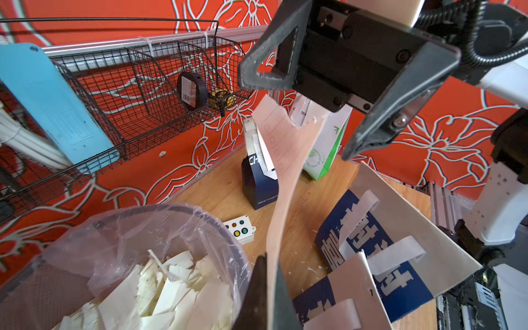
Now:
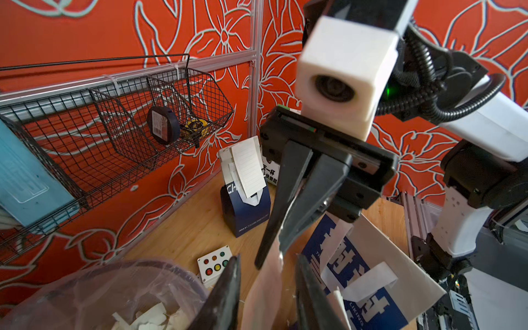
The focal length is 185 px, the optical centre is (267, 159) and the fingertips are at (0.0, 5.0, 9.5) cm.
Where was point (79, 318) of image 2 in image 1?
[121, 247]
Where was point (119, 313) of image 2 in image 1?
[153, 251]
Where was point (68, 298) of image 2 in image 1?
[112, 229]
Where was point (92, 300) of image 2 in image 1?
[131, 234]
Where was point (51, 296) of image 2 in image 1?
[98, 225]
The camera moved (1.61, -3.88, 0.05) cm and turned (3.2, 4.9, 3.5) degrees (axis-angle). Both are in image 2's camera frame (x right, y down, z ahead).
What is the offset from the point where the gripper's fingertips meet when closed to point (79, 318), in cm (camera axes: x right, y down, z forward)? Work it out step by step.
Same point in image 1: (121, 247)
Lens distortion: small, but non-square pixels can throw off triangulation
Depth by eye ≈ 20.2 cm
Right of the camera ≈ -20.5 cm
Down from the camera ≈ 16.2 cm
From the fingertips = (right, down, depth) − fingertips = (-20.5, 16.2, 20.2) − (0.0, 5.0, 9.5) = (-20.5, 11.2, 10.7) cm
If I closed now, would that point be between the fingertips? no
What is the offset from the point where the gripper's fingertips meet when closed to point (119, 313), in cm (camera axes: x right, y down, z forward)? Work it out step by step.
Same point in image 1: (153, 251)
Lens distortion: small, but non-square pixels can throw off triangulation
Depth by eye ≈ 23.0 cm
Right of the camera ≈ -18.4 cm
Down from the camera ≈ 17.9 cm
From the fingertips = (right, down, depth) − fingertips = (-18.4, 17.9, 23.0) − (0.0, 5.0, 9.5) = (-18.4, 12.9, 13.5) cm
If I closed now, would that point be between the fingertips? no
